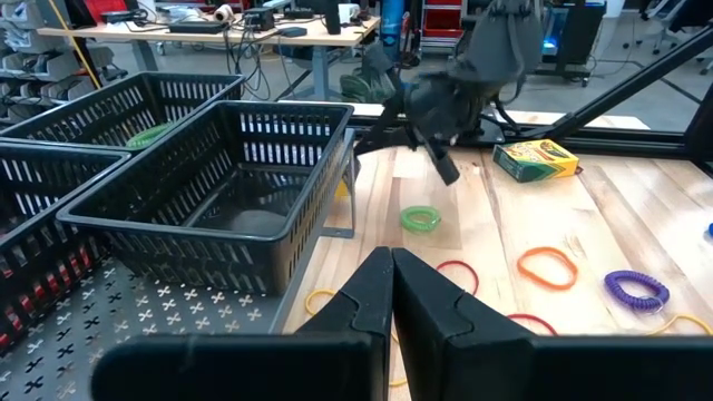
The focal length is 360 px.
Can u tell how long the yellow Crayola box at 536,160 is
Use a full sentence. The span of the yellow Crayola box at 536,160 along its longest direction is 10.8 cm.
From the camera's point of view, which is nearer: the yellow Crayola box at 536,160 or the purple coil at 650,302? Use a full sentence. Comparing the yellow Crayola box at 536,160 with the purple coil at 650,302, the nearer to the camera is the purple coil.
